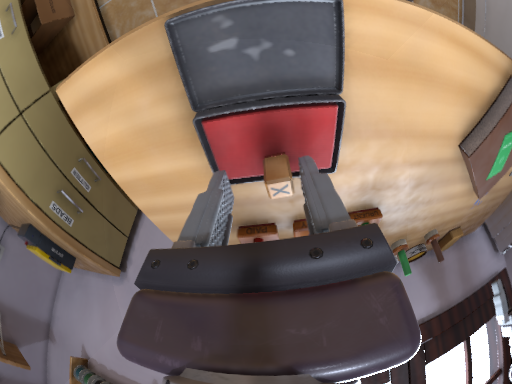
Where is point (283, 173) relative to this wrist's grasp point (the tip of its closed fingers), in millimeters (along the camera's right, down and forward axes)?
(13, -2, -18)

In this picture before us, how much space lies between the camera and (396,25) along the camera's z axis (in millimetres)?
76

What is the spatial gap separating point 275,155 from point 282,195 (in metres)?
0.033

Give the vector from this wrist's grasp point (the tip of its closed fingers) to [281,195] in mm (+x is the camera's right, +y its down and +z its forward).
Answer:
(12, 13, -9)

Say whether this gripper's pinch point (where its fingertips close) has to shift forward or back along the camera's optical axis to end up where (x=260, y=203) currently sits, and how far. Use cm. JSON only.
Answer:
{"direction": "forward", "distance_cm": 7.3}

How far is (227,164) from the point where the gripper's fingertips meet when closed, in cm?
3.4

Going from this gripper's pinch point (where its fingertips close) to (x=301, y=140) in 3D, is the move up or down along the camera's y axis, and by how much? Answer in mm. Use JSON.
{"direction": "up", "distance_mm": 29}

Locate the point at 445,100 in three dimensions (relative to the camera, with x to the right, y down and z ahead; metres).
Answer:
(0.187, -0.090, 0.112)

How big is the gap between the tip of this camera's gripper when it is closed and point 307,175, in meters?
0.044

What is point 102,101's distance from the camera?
4.64 inches

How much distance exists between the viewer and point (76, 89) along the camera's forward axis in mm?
102

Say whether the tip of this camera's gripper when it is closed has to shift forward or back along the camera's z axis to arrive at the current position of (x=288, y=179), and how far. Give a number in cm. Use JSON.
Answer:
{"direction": "back", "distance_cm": 2.1}

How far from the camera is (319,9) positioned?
3.07 inches

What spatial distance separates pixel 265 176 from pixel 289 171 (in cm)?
1.7

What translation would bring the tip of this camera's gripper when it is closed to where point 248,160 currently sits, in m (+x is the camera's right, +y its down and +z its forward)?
(-0.013, -0.015, 0.006)

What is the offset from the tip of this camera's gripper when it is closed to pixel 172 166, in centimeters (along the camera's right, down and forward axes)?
(-8.9, -1.5, 2.6)

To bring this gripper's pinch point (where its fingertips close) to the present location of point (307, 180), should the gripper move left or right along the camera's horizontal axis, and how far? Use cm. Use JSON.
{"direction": "right", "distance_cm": 2.4}

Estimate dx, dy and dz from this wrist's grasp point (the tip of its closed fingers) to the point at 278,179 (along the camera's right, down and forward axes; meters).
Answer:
(0.009, 0.002, -0.020)

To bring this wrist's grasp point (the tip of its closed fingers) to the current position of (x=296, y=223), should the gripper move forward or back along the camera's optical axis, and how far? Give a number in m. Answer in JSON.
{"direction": "forward", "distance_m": 0.095}
